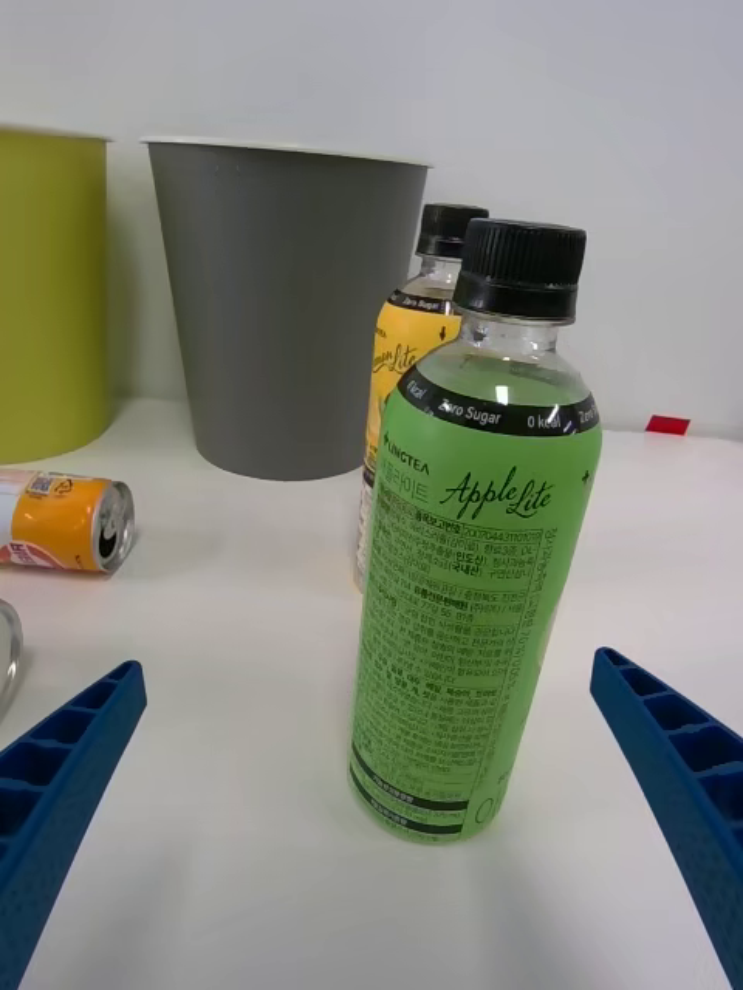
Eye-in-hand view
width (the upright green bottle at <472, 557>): 5.8 cm
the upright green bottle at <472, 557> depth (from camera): 16.0 cm
